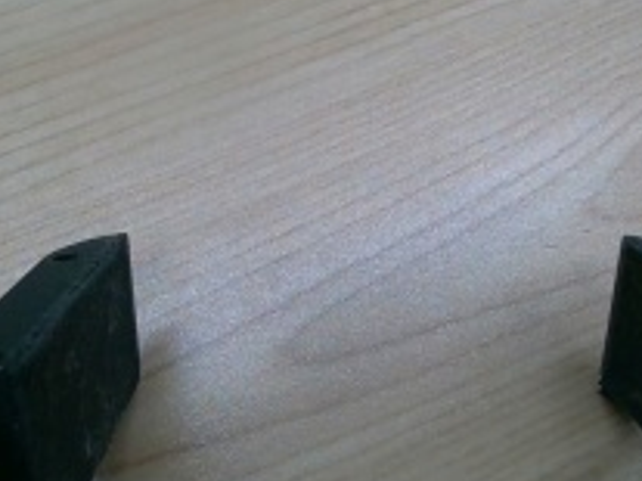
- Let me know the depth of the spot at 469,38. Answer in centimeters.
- about 14.1 centimeters
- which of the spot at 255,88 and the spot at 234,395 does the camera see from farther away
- the spot at 255,88
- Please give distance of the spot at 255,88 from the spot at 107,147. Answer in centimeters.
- about 3.1 centimeters
